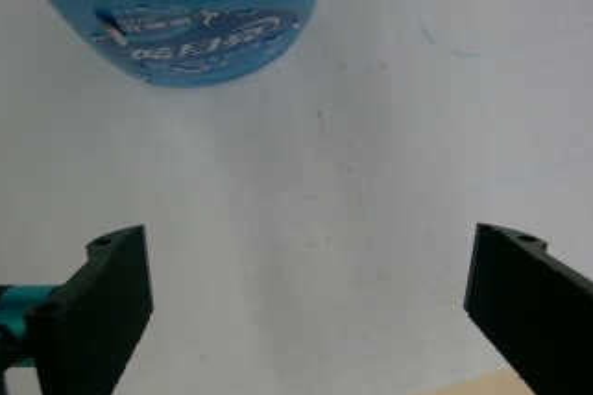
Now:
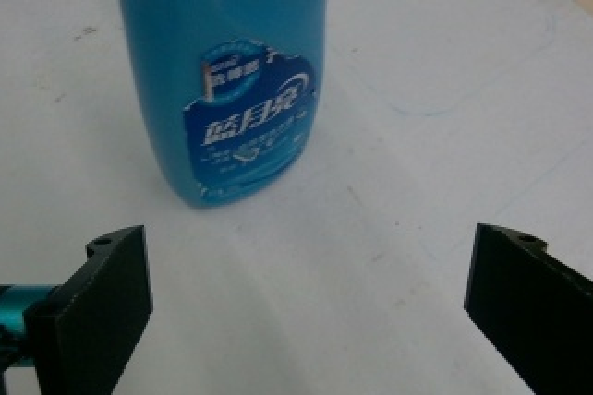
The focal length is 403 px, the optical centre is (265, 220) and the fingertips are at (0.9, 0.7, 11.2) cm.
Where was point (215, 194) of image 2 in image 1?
[160, 82]
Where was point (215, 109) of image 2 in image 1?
[136, 43]
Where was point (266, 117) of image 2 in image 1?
[216, 47]
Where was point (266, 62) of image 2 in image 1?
[203, 19]
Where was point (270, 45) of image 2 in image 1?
[204, 9]
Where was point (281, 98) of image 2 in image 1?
[237, 36]
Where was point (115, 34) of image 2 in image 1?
out of view
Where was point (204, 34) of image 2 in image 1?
out of view
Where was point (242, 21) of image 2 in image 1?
out of view
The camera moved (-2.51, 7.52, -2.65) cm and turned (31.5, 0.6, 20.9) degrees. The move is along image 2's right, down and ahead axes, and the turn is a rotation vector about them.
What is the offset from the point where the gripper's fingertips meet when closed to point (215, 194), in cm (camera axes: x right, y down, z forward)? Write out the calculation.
Match in image 1: (160, 82)
Lens distortion: small
With the camera's turn undone = (160, 82) rotated by (-31.5, -0.6, -20.9) degrees = (155, 353)
Disparity in y = 353 - 194 = 159 px
Pixels from centre = 353 - 220 = 133 px
Depth = (focal length * move down - pixels from centre * move ahead) / disparity = (403 * 7.52 - 133 * (-2.65)) / 159 = (3030.56 - (-352.45)) / 159 = 3383.01 / 159 = 21.3 cm
Right of the camera = (x - centre x) * depth / focal length = (215 - 265) * 21.3 / 403 = -2.6 cm
Down from the camera = (y - centre y) * depth / focal length = (194 - 220) * 21.3 / 403 = -1.4 cm
Offset = (right, down, depth) - fingertips = (-2.6, -1.4, 21.3) - (0.9, 0.7, 11.2) = (-3.5, -2.1, 10.1) cm
Would the fingertips close on that exact spot? no
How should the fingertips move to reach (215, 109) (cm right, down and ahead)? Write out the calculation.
Match in image 1: (136, 43)
Lens distortion: small
With the camera's turn undone = (136, 43) rotated by (-31.5, -0.6, -20.9) degrees = (125, 325)
Disparity in y = 325 - 109 = 216 px
Pixels from centre = 325 - 220 = 105 px
Depth = (focal length * move down - pixels from centre * move ahead) / disparity = (403 * 7.52 - 105 * (-2.65)) / 216 = (3030.56 - (-278.25)) / 216 = 3308.81 / 216 = 15.3 cm
Right of the camera = (x - centre x) * depth / focal length = (215 - 265) * 15.3 / 403 = -1.9 cm
Down from the camera = (y - centre y) * depth / focal length = (109 - 220) * 15.3 / 403 = -4.2 cm
Offset = (right, down, depth) - fingertips = (-1.9, -4.2, 15.3) - (0.9, 0.7, 11.2) = (-2.8, -4.9, 4.1) cm
Would the fingertips close on that exact spot? no
